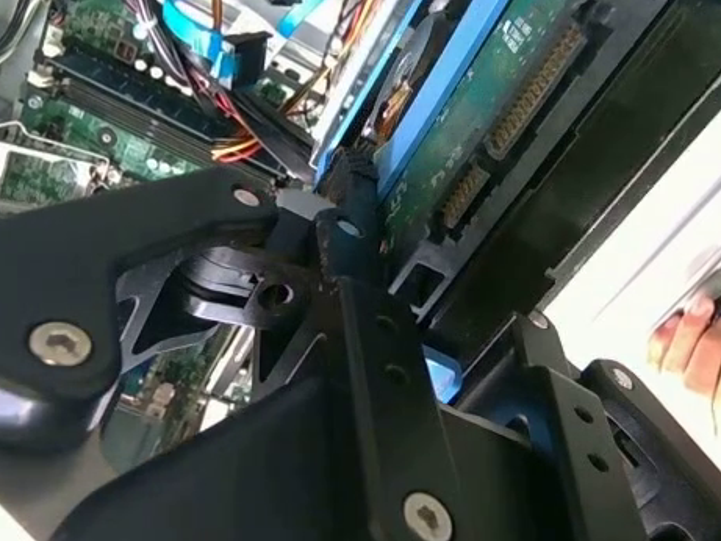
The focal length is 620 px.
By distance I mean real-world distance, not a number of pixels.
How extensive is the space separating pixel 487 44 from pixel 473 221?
0.042 meters

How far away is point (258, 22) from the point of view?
0.955ft

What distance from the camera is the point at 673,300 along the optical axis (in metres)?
0.442

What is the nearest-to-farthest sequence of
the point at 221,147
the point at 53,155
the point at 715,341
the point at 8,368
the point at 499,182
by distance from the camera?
the point at 8,368 < the point at 499,182 < the point at 221,147 < the point at 53,155 < the point at 715,341

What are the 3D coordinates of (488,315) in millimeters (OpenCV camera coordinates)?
(26, 9, 126)

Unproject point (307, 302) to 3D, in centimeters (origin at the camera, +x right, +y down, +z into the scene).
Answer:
(-0.9, 0.5, 10.8)

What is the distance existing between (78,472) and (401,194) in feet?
0.313

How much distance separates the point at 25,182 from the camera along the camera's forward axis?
0.385 metres

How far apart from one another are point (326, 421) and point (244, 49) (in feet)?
0.420

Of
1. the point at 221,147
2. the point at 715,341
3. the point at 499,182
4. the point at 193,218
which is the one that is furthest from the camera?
the point at 715,341

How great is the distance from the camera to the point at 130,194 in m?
0.094

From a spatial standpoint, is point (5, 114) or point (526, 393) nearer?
point (526, 393)

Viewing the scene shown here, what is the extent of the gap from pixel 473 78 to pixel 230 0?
251mm

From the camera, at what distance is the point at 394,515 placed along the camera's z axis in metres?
0.062

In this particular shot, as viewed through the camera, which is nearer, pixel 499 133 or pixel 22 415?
pixel 22 415

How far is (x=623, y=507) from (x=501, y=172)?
0.062m

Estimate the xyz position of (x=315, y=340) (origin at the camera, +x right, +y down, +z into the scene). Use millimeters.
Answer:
(-7, 11, 98)

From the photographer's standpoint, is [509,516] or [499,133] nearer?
[509,516]

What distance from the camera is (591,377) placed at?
11.7 cm

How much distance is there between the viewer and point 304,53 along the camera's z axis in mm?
348

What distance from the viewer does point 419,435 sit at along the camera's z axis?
0.242ft

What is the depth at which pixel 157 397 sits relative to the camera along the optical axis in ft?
1.475
